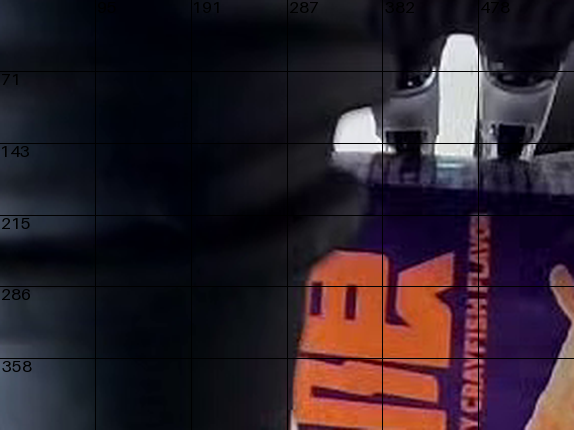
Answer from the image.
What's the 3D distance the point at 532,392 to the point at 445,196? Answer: 4.1 centimeters
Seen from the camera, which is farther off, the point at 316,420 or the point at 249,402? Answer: the point at 316,420
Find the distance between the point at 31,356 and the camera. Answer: 5.7 centimeters
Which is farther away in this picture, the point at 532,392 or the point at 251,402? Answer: the point at 532,392
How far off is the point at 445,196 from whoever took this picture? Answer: 11.7 centimeters
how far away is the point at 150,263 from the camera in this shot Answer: 5.5 centimeters
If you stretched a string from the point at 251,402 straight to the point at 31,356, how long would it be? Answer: 2.1 centimeters
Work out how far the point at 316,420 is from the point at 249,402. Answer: 5.9 centimeters
